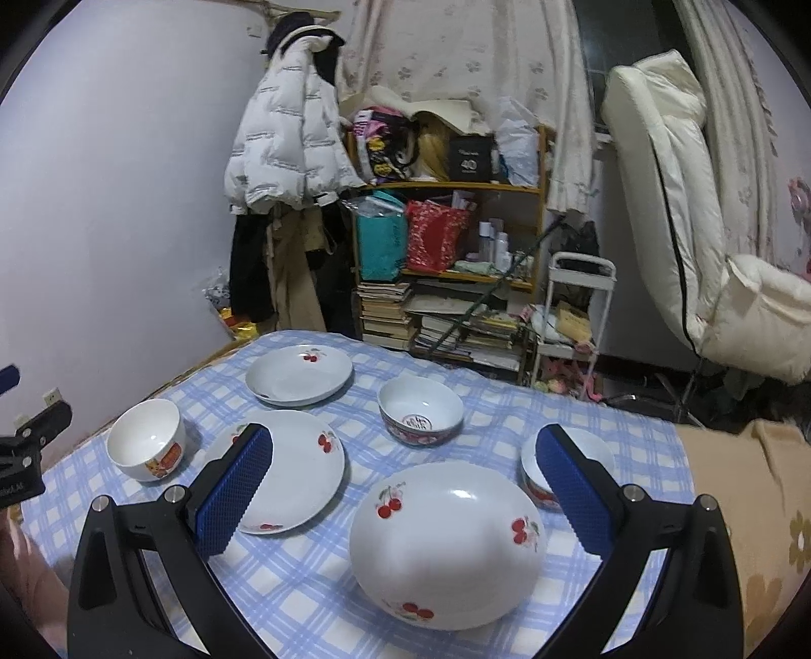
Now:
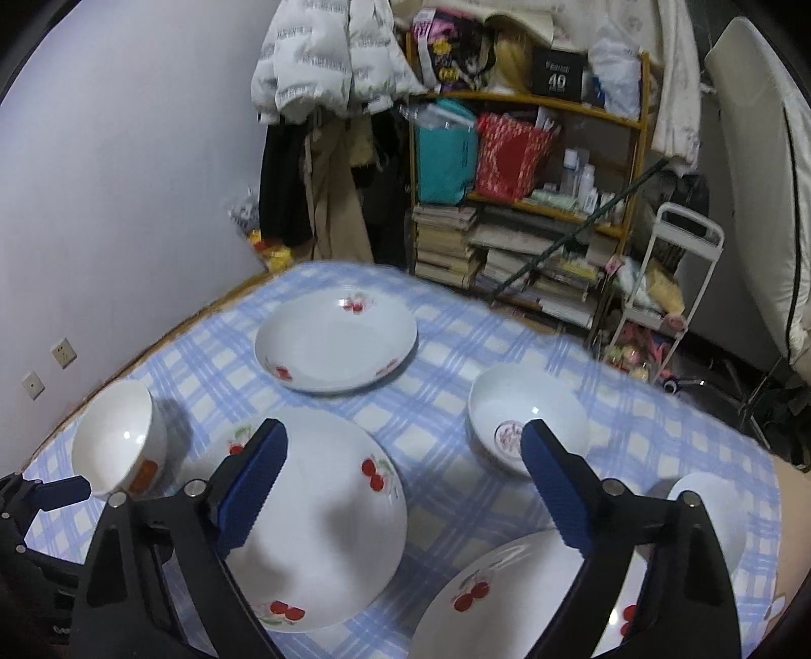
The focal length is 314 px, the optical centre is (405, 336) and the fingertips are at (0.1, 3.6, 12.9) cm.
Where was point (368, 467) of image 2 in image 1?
[322, 439]
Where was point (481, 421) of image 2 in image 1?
[391, 412]
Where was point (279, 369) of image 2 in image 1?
[263, 395]
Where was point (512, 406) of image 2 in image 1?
[414, 406]
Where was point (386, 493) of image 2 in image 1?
[333, 451]
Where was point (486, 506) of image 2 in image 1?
[399, 461]
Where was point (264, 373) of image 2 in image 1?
[252, 399]
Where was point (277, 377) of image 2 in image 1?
[261, 400]
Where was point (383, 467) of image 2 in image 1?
[331, 437]
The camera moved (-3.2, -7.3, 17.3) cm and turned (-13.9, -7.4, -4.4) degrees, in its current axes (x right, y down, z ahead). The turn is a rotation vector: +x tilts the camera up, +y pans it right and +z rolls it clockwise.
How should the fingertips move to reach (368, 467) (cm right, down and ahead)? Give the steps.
Match in image 1: (322, 439)
Lens distortion: small
Corrected for the turn = (322, 439) rotated by (13.9, 7.4, 4.4) degrees = (363, 353)
Shift in y = 353 − 467 = -114 px
Pixels from centre = 353 − 336 = 17 px
Depth = (focal length × move down − pixels from centre × move ahead) / shift = (314 × (-7.3) − 17 × 17.3) / (-114) = (-2292.2 − 294.1) / (-114) = -2586.3 / (-114) = 22.7 cm
Right of the camera ≈ -2.8 cm
Down from the camera ≈ 10.1 cm
From the fingertips = (right, down, depth) − fingertips = (-2.8, 10.1, 22.7) − (0.1, 3.6, 12.9) = (-2.9, 6.5, 9.8) cm
Is that point where the fingertips would close? no
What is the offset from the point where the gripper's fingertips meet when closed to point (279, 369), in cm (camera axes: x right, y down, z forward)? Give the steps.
Match in image 1: (263, 395)
Lens distortion: too large to triangulate
Estimated depth ≈ 32.5 cm
Right of the camera ≈ -13.8 cm
Down from the camera ≈ 3.6 cm
From the fingertips = (right, down, depth) − fingertips = (-13.8, 3.6, 32.5) − (0.1, 3.6, 12.9) = (-13.9, 0.0, 19.6) cm
Is that point where the fingertips would close? no
